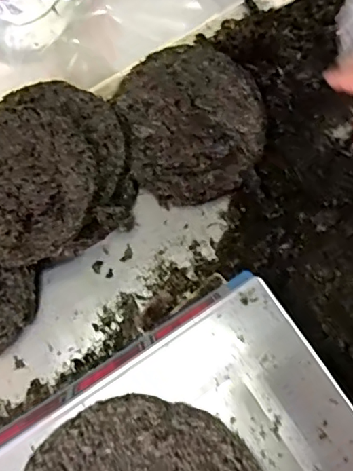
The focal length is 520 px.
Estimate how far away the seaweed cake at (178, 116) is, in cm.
66.3
